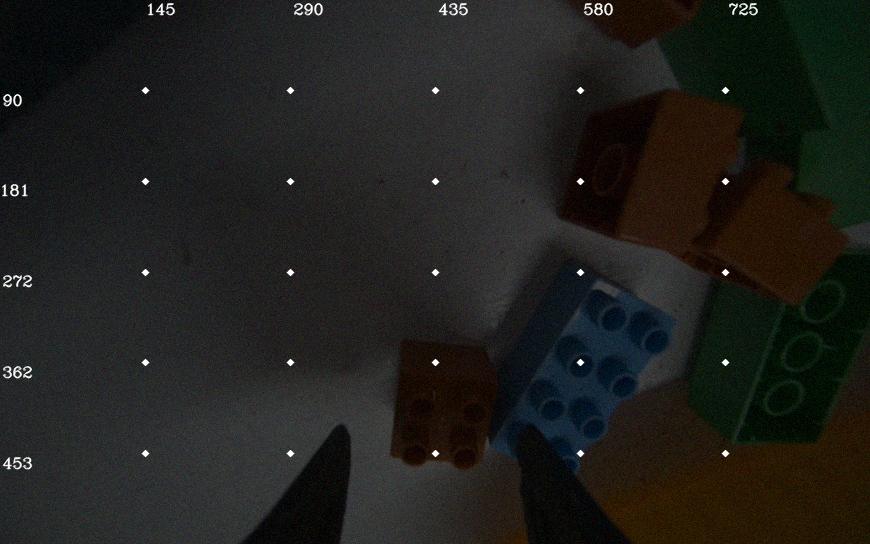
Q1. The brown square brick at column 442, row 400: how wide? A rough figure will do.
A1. 30 mm

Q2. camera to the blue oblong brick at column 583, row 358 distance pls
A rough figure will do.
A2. 95 mm

